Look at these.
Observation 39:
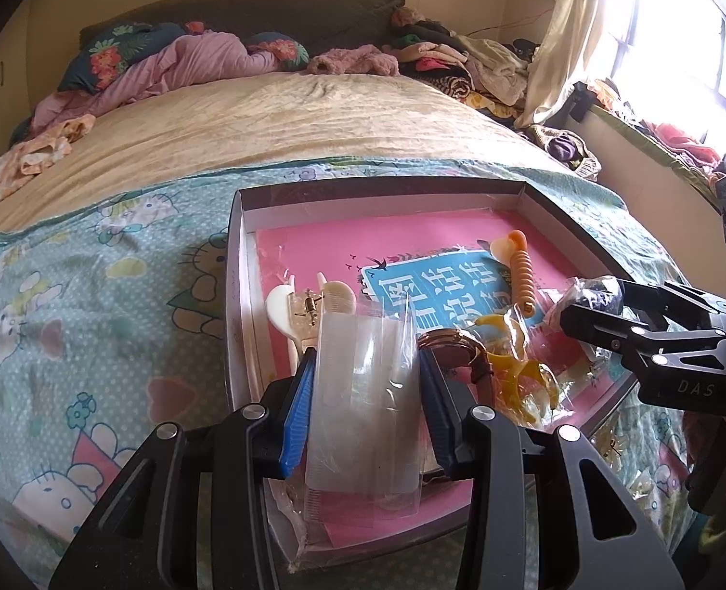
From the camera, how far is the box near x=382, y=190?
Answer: 236mm
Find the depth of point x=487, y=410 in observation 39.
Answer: 75mm
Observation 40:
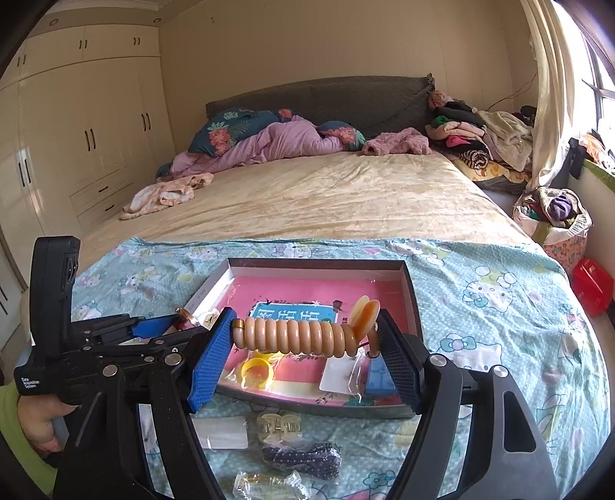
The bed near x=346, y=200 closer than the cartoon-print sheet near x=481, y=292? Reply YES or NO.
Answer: NO
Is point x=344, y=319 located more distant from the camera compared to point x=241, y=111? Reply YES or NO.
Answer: NO
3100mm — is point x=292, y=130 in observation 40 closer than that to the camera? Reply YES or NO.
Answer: YES
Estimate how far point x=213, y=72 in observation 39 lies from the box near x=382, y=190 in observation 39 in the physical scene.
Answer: 1195mm
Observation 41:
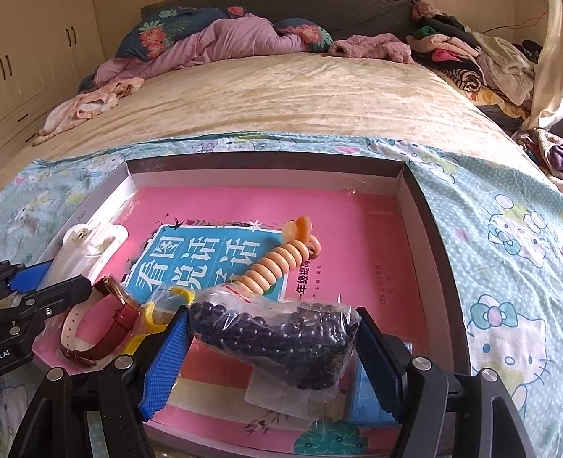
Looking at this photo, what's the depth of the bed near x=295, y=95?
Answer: 491mm
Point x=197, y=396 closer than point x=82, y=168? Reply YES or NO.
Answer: YES
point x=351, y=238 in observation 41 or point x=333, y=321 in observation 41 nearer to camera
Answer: point x=333, y=321 in observation 41
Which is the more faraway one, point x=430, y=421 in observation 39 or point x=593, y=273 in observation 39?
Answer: point x=593, y=273 in observation 39
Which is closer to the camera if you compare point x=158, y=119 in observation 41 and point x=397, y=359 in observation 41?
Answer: point x=397, y=359 in observation 41
